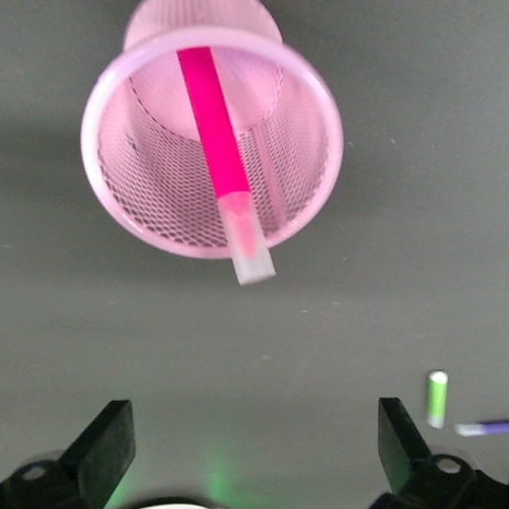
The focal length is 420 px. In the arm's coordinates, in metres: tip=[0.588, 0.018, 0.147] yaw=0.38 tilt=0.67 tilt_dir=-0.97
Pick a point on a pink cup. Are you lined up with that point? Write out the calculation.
Pink cup: at (145, 168)
Going straight down, the gripper lands at: (225, 204)
Error right in the picture: about -0.034 m
Error up in the picture: about 0.060 m
Picture right, in the arm's axes = (cos(yaw), sin(yaw)) = (cos(0.38), sin(0.38)) = (0.929, 0.371)
Picture up, in the arm's axes = (-sin(yaw), cos(yaw)) = (-0.371, 0.929)
Move = error right * picture right + error up * picture up = -0.034 * (0.929, 0.371) + 0.060 * (-0.371, 0.929) = (-0.054, 0.043) m
Target = tip + move = (0.588, 0.018) + (-0.054, 0.043) = (0.534, 0.061) m
Length of the move = sqrt((-0.054)^2 + 0.043^2) = 0.069 m
Lined up (within 0.02 m)? 0.069 >= 0.02, so no
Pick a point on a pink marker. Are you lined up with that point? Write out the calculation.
Pink marker: at (250, 253)
Going straight down, the gripper lands at: (225, 204)
Error right in the picture: about 0.006 m
Error up in the picture: about 0.063 m, ignoring height (the point only appears below the landing spot because of the viewpoint)
Picture right, in the arm's axes = (cos(yaw), sin(yaw)) = (cos(0.38), sin(0.38)) = (0.929, 0.371)
Picture up, in the arm's axes = (-sin(yaw), cos(yaw)) = (-0.371, 0.929)
Move = error right * picture right + error up * picture up = 0.006 * (0.929, 0.371) + 0.063 * (-0.371, 0.929) = (-0.018, 0.061) m
Target = tip + move = (0.588, 0.018) + (-0.018, 0.061) = (0.570, 0.079) m
Length of the move = sqrt((-0.018)^2 + 0.061^2) = 0.064 m
Lined up (within 0.02 m)? 0.064 >= 0.02, so no
